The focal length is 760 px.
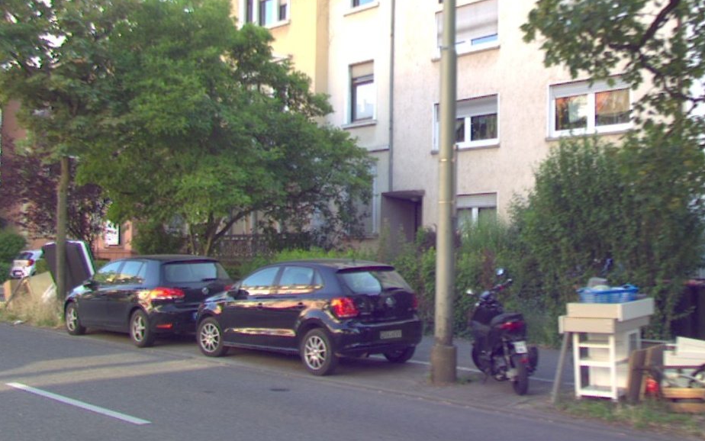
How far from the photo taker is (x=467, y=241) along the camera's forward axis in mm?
18993

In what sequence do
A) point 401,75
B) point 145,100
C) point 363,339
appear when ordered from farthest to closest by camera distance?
point 401,75
point 145,100
point 363,339

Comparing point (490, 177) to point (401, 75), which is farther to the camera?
point (401, 75)

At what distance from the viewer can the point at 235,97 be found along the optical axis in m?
20.9

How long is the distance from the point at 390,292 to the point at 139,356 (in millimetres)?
4314

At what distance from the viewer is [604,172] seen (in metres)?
11.3

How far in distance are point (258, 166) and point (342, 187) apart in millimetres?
3700

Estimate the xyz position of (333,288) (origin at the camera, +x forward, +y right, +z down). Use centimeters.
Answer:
(974, -22, 85)

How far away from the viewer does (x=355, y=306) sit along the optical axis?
9622 millimetres

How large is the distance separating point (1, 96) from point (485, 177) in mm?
12146

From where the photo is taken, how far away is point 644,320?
778 centimetres

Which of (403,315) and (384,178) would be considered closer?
(403,315)

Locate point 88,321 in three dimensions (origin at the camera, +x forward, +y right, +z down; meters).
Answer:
(14.19, -4.71, 1.76)

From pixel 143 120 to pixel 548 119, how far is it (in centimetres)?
1024

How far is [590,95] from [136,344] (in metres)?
12.7

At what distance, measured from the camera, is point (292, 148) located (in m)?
18.8

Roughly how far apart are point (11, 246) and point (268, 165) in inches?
1000

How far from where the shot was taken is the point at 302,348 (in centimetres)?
1007

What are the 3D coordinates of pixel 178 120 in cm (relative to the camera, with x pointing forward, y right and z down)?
(1625, -357, -202)

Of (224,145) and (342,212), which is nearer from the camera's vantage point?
(224,145)

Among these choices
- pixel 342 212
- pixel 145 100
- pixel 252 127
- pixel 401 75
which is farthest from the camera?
pixel 401 75

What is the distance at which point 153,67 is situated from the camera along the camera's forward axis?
1660 centimetres

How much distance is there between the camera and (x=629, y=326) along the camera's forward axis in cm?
751
